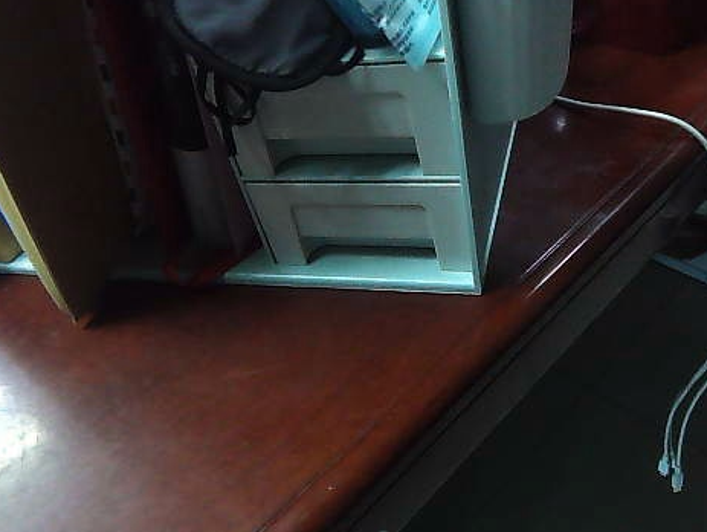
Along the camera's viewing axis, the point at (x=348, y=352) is 13 inches out.
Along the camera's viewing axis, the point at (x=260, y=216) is 15 inches out.
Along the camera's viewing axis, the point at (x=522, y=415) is 43 inches out.
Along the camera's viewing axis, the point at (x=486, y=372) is 13 inches out.
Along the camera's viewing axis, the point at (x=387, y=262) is 15 inches out.
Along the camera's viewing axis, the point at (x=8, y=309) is 17 inches out.
